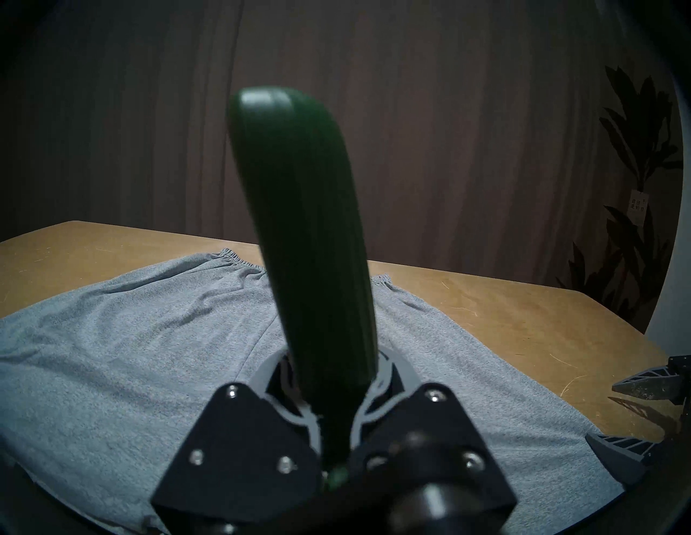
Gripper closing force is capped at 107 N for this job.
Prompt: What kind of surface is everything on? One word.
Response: Table

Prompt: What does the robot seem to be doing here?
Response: It seems to be picking up or moving a long green object.

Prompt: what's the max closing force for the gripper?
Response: 107 N

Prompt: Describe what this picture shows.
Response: A black gripper with grey fingers holds a dark green cucumber-like object upright in front of grey fabric clothing laid out on a wooden table, with a curtain and a plant behind.

Prompt: For the log: distance between the point at column 340, row 432 and the point at column 304, row 240? Give it in cm. Digits only.
Response: 6.7

